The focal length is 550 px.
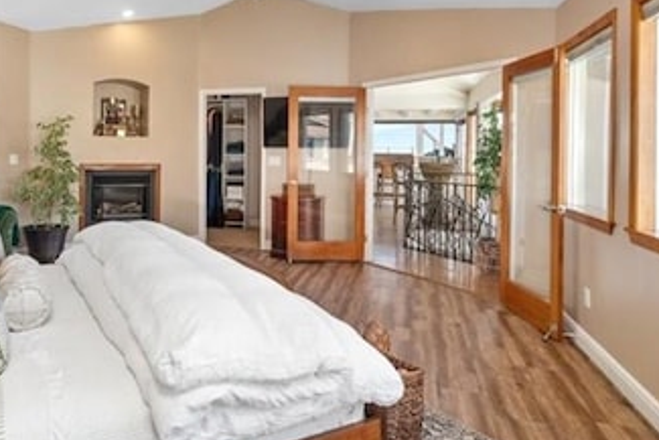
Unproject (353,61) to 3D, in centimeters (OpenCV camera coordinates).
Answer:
(25, -184, 626)

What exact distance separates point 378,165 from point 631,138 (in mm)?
7515

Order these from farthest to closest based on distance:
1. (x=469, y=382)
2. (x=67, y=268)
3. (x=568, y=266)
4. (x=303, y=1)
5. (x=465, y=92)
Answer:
(x=465, y=92)
(x=303, y=1)
(x=568, y=266)
(x=469, y=382)
(x=67, y=268)

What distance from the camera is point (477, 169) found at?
6742 mm

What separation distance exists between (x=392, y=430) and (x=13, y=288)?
1.58 m

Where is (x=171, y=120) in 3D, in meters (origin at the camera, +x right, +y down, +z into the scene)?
(-1.97, -1.23, 6.42)

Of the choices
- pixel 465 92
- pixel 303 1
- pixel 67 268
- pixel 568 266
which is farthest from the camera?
pixel 465 92

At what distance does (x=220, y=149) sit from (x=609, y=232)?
611cm

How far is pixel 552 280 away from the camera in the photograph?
400 cm

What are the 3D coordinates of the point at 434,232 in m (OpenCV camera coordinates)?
(1.34, 0.11, 7.82)

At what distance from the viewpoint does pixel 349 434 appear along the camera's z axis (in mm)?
1881

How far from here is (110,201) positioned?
21.0ft

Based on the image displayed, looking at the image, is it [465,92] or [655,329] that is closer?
[655,329]

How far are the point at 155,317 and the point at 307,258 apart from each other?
15.4ft

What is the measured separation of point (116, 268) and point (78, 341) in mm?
389

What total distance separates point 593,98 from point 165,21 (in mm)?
4655

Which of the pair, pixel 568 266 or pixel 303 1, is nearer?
pixel 568 266

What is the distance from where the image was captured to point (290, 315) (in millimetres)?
1805

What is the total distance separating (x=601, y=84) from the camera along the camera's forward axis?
378cm

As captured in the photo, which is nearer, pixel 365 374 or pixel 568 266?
pixel 365 374

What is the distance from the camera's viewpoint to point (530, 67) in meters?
4.33

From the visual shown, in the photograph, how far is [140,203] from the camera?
21.4 feet

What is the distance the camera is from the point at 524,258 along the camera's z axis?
472cm
